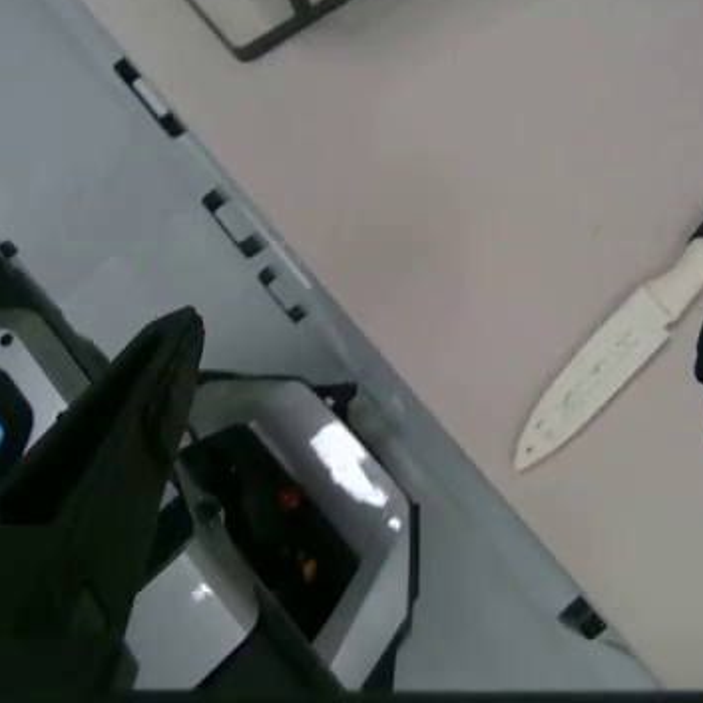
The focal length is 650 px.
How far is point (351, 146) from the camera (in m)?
0.377
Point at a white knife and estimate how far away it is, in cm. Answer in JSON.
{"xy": [632, 335], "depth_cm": 31.8}
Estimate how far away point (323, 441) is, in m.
0.923
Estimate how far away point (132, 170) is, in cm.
124.3
